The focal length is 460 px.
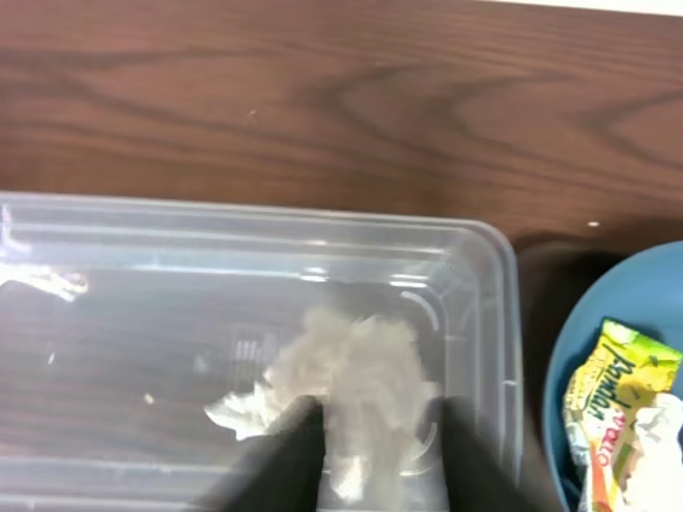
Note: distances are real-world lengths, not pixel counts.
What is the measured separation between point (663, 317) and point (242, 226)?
10.86 inches

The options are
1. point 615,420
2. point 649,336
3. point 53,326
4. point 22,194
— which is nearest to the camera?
point 615,420

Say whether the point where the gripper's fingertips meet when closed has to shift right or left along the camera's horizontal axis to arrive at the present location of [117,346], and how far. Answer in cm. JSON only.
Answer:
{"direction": "left", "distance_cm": 14.4}

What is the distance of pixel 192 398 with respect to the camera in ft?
0.93

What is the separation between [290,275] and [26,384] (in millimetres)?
171

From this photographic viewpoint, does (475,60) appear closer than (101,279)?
No

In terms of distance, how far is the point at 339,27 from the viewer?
35.2cm

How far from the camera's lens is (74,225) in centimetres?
31.5

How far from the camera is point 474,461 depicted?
2.71 inches

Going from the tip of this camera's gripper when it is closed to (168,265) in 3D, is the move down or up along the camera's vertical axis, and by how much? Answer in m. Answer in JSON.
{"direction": "up", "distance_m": 0.028}

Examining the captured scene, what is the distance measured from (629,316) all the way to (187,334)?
0.906ft

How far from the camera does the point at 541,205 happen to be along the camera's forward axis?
30.6 cm

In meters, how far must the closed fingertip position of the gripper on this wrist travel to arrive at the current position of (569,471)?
0.21

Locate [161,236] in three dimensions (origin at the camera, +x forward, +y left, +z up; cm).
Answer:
(31.0, 11.6, 1.2)

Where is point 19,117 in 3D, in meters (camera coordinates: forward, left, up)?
(0.346, 0.228, 0.099)

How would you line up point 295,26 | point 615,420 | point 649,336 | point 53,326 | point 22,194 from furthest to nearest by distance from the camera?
1. point 295,26
2. point 22,194
3. point 53,326
4. point 649,336
5. point 615,420

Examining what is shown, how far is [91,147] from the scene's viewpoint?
336 millimetres

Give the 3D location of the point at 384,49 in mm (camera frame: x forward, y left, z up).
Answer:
(345, -33, 156)

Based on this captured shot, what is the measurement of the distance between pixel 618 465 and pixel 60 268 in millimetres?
355

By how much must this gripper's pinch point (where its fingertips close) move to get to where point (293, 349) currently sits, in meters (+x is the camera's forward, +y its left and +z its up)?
(0.188, 0.035, -0.022)

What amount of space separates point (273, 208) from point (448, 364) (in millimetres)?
152

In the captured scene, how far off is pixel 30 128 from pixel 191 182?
125 mm

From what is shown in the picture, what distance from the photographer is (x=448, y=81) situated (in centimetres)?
33.5

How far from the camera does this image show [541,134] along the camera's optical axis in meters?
0.32

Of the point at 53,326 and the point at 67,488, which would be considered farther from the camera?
the point at 53,326

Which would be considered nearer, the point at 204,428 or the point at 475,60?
the point at 204,428

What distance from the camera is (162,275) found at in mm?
305
